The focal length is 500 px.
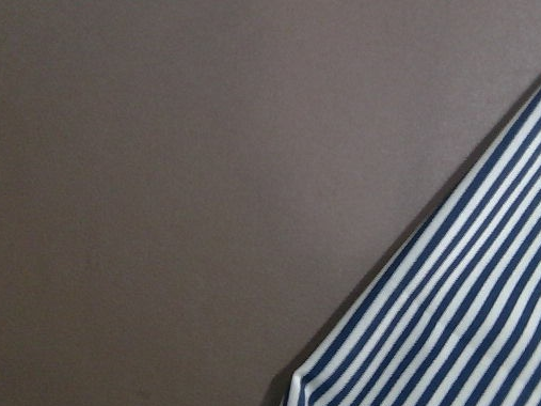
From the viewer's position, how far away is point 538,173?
0.176 m

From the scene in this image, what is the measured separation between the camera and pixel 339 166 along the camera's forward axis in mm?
169

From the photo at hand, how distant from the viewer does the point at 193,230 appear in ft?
0.530

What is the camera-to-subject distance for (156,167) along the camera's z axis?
6.41 inches

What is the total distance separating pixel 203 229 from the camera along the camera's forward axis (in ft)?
0.531

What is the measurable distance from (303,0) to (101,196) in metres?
0.095

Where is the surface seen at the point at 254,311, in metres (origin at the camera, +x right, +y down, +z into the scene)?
(-0.005, 0.035, 0.161)

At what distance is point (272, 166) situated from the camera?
167mm

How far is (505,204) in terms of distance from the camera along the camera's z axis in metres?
0.173

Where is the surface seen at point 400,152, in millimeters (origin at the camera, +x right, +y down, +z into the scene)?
(45, -18, 172)

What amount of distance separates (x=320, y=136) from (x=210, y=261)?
5.6 cm

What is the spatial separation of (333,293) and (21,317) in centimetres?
9.7

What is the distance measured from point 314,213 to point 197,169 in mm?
41

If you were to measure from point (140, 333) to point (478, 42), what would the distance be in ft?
0.513

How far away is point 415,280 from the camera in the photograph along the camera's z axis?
166 millimetres

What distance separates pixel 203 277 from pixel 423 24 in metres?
0.119

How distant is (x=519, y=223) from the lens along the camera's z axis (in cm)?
17.3

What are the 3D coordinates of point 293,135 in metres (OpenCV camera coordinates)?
(0.008, -0.023, 0.169)
